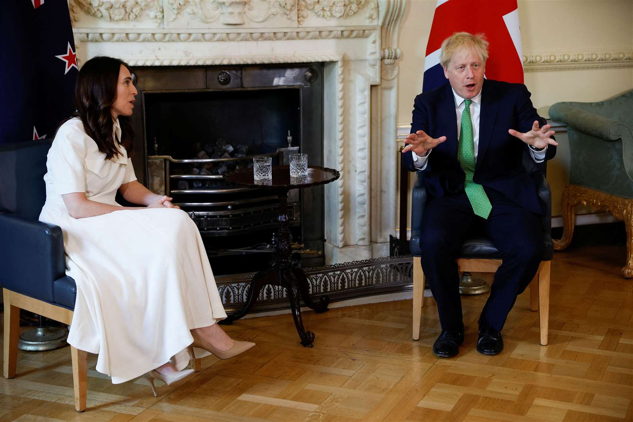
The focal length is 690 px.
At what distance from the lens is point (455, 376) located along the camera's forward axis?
98.7 inches

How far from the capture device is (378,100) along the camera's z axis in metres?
3.71

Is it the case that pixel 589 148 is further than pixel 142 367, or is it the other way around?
pixel 589 148

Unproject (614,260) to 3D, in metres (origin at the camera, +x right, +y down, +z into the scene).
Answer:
(1.72, 0.29, 3.97)

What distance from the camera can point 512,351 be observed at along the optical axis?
8.95 feet

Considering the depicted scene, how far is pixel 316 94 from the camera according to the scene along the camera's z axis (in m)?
3.74

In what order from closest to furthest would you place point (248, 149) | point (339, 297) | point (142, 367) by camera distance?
point (142, 367)
point (339, 297)
point (248, 149)

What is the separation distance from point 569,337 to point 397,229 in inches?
50.9

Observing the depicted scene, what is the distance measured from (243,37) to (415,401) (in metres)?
1.99

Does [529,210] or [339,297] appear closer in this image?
[529,210]

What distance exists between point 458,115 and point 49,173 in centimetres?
162

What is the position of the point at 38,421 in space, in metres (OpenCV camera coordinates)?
(-0.90, 0.68, 2.22)

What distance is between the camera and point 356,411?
2.25m

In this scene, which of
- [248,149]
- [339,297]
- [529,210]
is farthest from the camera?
[248,149]

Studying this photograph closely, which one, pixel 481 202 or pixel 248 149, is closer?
pixel 481 202

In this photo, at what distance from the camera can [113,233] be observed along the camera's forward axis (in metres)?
2.33

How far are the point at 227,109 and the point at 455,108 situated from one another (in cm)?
147

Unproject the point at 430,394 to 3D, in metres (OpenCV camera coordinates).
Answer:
(0.39, 0.63, 2.37)

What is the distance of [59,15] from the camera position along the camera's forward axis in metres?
2.91

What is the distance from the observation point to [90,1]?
315cm

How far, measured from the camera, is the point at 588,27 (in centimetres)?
411

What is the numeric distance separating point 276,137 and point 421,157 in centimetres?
140

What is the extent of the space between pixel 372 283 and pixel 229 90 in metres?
1.25
